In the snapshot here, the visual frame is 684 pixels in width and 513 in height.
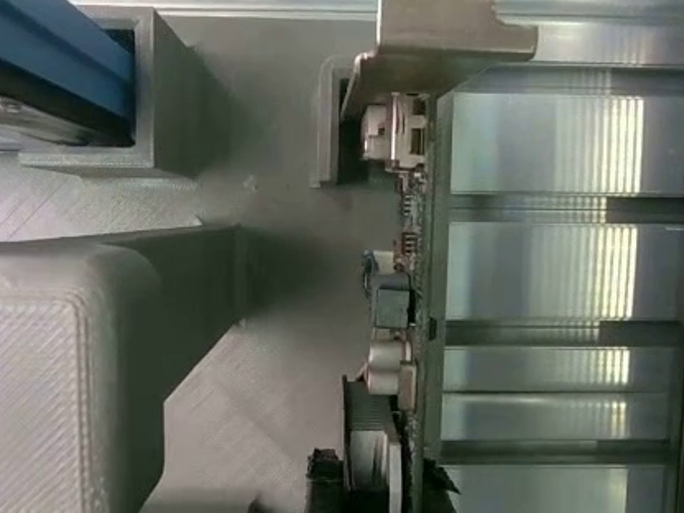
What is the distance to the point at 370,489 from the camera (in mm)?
130

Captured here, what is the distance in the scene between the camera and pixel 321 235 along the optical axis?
19.8cm

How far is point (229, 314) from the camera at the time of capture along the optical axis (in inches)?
7.34

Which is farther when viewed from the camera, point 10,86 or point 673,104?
point 673,104

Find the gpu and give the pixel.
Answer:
(416,295)

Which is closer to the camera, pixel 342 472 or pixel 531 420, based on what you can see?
pixel 342 472

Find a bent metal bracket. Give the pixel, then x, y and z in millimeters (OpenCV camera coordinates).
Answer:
(452, 15), at (17, -36, 98)

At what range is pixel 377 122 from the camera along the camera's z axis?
0.467 feet

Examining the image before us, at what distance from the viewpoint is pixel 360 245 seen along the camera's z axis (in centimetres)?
19.9

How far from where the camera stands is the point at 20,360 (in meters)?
0.057

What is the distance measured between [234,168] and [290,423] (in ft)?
0.266

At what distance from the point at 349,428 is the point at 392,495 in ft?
0.063

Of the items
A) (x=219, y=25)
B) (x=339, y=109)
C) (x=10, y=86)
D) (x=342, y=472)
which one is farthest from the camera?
(x=219, y=25)

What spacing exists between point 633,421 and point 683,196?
7.4 cm

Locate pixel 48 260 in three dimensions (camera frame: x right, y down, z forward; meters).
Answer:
(-0.027, 0.000, 0.060)

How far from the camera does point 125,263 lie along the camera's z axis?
0.065 m

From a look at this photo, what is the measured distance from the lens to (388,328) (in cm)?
14.5

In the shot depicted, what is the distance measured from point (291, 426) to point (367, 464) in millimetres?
72

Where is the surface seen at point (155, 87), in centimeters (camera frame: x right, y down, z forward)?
(-4.5, -4.0, 15.7)
